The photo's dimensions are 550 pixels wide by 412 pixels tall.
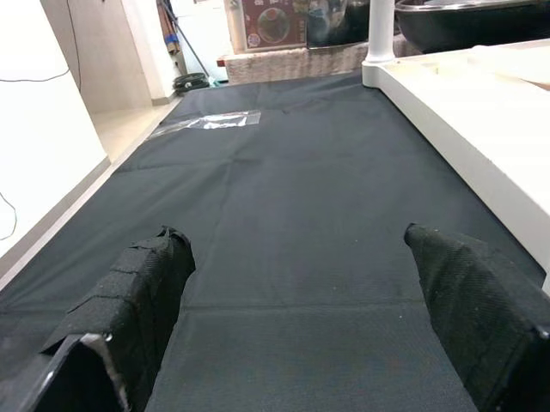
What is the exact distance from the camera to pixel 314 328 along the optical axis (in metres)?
0.192

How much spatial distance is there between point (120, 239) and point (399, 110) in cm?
37.8

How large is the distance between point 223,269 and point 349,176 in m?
0.155

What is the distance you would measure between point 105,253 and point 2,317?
0.073 meters

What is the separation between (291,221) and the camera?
0.277m

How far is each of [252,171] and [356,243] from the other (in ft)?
0.502

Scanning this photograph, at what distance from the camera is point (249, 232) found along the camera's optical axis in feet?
0.894

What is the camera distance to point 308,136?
0.424m

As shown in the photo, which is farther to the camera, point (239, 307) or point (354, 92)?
point (354, 92)

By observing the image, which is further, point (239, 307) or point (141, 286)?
point (239, 307)

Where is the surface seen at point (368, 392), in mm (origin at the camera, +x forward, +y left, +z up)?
(159, -41, -85)

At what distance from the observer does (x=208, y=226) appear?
0.938 feet

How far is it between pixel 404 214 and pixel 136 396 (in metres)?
0.238

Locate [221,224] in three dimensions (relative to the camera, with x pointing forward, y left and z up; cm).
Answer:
(28.6, 4.7, -1.4)

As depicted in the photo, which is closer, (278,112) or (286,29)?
(278,112)

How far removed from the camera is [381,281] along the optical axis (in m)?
0.215

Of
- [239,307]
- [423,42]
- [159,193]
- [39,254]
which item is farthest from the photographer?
[423,42]

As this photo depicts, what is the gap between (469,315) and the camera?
7.4cm

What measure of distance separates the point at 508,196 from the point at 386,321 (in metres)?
0.134

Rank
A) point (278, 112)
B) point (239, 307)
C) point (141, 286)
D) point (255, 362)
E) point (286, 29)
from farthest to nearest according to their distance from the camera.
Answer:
point (286, 29)
point (278, 112)
point (239, 307)
point (255, 362)
point (141, 286)

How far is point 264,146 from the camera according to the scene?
1.350ft

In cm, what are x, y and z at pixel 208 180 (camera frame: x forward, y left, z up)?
(35.5, 7.1, 2.7)

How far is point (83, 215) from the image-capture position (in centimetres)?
32.5
